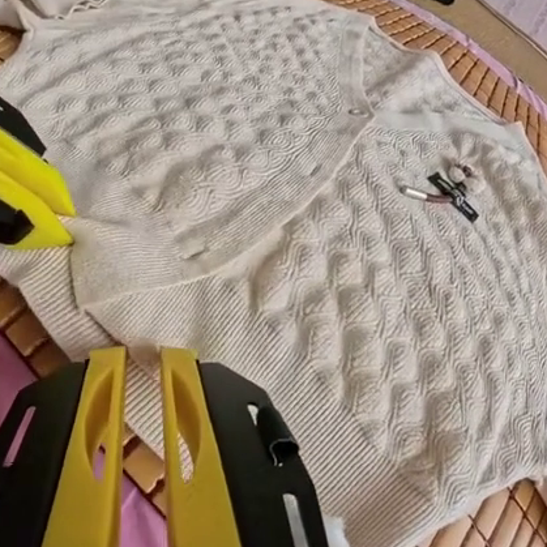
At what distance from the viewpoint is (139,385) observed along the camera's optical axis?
0.503 ft

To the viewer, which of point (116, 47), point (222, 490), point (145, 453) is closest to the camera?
point (222, 490)

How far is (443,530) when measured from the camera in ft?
0.587

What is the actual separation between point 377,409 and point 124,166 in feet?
0.685

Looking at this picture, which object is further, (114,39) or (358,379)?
(114,39)

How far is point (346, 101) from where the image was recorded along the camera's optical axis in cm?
34.6

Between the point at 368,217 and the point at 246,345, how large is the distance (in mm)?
135

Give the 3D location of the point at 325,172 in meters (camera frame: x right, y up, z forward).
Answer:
(0.040, 0.073, 0.272)

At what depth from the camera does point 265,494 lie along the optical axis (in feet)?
0.221

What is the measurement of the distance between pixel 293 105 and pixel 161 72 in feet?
0.370

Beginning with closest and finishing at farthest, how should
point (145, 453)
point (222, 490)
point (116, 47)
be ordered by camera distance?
1. point (222, 490)
2. point (145, 453)
3. point (116, 47)

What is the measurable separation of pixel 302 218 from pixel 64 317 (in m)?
0.156

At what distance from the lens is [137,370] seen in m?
0.157

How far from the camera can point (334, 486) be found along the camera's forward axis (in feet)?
0.541

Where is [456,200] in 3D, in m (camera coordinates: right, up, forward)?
(0.164, 0.068, 0.318)

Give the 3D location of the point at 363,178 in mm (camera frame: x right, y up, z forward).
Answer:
(71, 73, 285)

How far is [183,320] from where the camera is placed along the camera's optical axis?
0.182m

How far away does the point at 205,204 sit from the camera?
22.1cm

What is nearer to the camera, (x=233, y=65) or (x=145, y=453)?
(x=145, y=453)

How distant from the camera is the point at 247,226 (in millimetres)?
222

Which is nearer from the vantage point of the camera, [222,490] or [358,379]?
[222,490]

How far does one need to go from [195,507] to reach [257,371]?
12.2cm

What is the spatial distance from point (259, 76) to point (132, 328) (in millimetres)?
266
